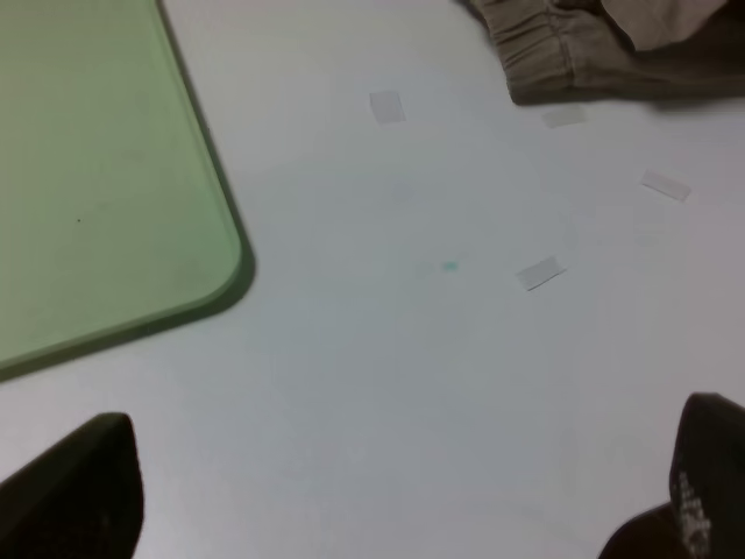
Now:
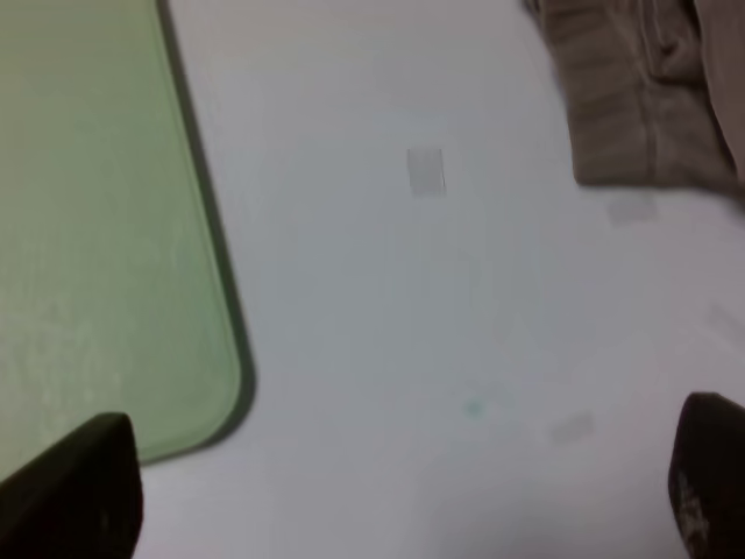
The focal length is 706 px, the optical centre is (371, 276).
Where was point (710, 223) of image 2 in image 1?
[633, 119]
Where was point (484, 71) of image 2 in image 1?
[426, 40]
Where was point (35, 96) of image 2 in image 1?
[63, 84]
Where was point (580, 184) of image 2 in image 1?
[517, 104]
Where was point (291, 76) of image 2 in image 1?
[269, 56]
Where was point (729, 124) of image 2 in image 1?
[622, 23]
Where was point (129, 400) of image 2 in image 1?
[142, 281]
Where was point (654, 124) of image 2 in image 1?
[564, 37]
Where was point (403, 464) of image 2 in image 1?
[390, 313]
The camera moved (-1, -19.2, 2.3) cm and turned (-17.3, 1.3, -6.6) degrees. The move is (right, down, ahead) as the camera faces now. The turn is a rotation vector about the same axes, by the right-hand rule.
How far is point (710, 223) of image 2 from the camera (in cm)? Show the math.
Same point in image 1: (633, 119)
Lens distortion: small
With the camera's turn undone = (633, 119) rotated by (17.3, -1.3, 6.6) degrees = (675, -90)
Disparity in y = -90 - 223 = -313 px
Pixels from centre = -90 - 276 = -366 px
Depth = (focal length * move down - pixels from centre * move ahead) / disparity = (706 * (-19.2) - (-366) * 2.3) / (-313) = (-13555.2 - (-841.8)) / (-313) = -12713.4 / (-313) = 40.6 cm
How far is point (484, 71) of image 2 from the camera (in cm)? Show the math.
Same point in image 1: (426, 40)
Lens distortion: small
With the camera's turn undone = (426, 40) rotated by (17.3, -1.3, 6.6) degrees = (462, -222)
Disparity in y = -222 - 71 = -293 px
Pixels from centre = -222 - 276 = -498 px
Depth = (focal length * move down - pixels from centre * move ahead) / disparity = (706 * (-19.2) - (-498) * 2.3) / (-293) = (-13555.2 - (-1145.4)) / (-293) = -12409.8 / (-293) = 42.4 cm
